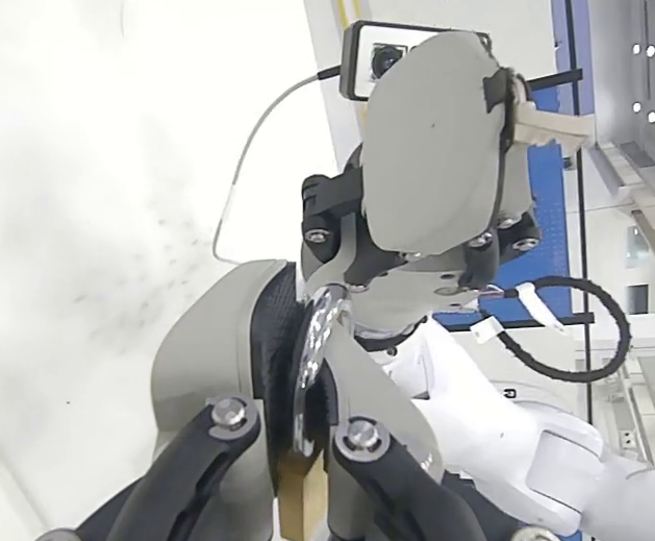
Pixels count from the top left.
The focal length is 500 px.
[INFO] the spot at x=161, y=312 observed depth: 329 millimetres
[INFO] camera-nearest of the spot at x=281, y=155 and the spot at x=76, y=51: The spot at x=76, y=51
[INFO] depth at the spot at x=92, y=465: 264 millimetres
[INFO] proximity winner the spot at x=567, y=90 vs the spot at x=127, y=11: The spot at x=127, y=11
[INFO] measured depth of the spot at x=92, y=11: 291 millimetres
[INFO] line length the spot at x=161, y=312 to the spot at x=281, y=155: 248 millimetres
